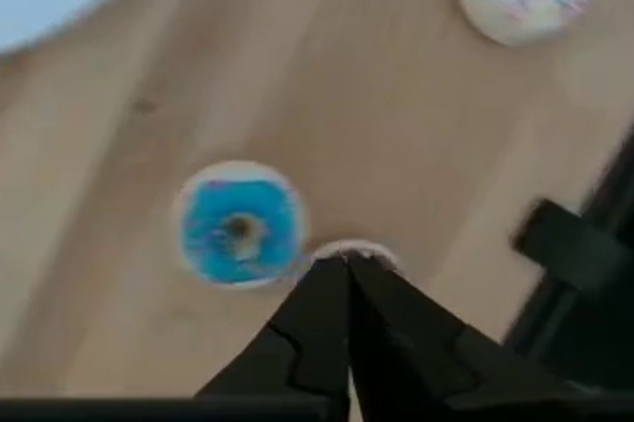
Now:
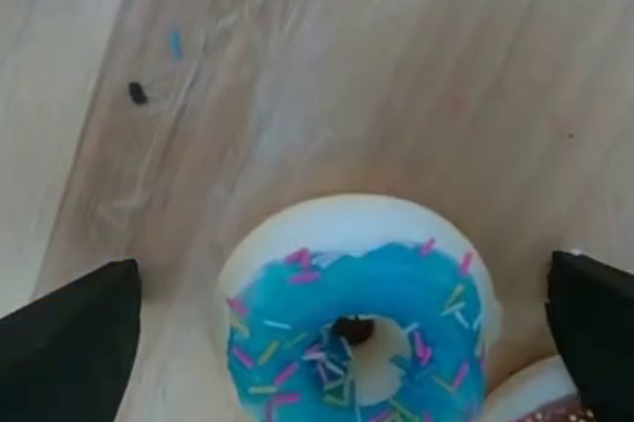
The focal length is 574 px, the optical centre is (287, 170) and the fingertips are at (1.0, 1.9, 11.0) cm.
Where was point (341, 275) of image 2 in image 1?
[233, 191]
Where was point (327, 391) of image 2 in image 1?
[222, 252]
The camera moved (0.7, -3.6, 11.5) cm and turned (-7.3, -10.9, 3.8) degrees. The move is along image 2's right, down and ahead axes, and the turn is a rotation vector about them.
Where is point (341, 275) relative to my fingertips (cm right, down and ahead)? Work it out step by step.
In image 1: (233, 191)
Lens distortion: small
Corrected for the turn = (233, 191) rotated by (7.3, 10.9, -3.8) degrees = (342, 117)
Disparity in y = 117 - 275 = -158 px
Pixels from centre = 117 - 170 = -53 px
Depth = (focal length * move down - pixels from centre * move ahead) / disparity = (574 * (-3.6) - (-53) * 11.5) / (-158) = (-2066.4 - (-609.5)) / (-158) = -1456.9 / (-158) = 9.2 cm
Right of the camera = (x - centre x) * depth / focal length = (341 - 287) * 9.2 / 574 = 0.9 cm
Down from the camera = (y - centre y) * depth / focal length = (275 - 170) * 9.2 / 574 = 1.7 cm
From the fingertips = (right, down, depth) - fingertips = (0.9, 1.7, 9.2) - (1.0, 1.9, 11.0) = (-0.1, -0.2, -1.8) cm
Between the fingers? yes
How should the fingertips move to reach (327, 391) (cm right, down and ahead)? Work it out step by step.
In image 1: (222, 252)
Lens distortion: small
Corrected for the turn = (222, 252) rotated by (7.3, 10.9, -3.8) degrees = (335, 178)
Disparity in y = 178 - 391 = -213 px
Pixels from centre = 178 - 170 = 8 px
Depth = (focal length * move down - pixels from centre * move ahead) / disparity = (574 * (-3.6) - 8 * 11.5) / (-213) = (-2066.4 - 92) / (-213) = -2158.4 / (-213) = 10.1 cm
Right of the camera = (x - centre x) * depth / focal length = (327 - 287) * 10.1 / 574 = 0.7 cm
Down from the camera = (y - centre y) * depth / focal length = (391 - 170) * 10.1 / 574 = 3.9 cm
From the fingertips = (right, down, depth) - fingertips = (0.7, 3.9, 10.1) - (1.0, 1.9, 11.0) = (-0.3, 2.0, -0.9) cm
Between the fingers? maybe
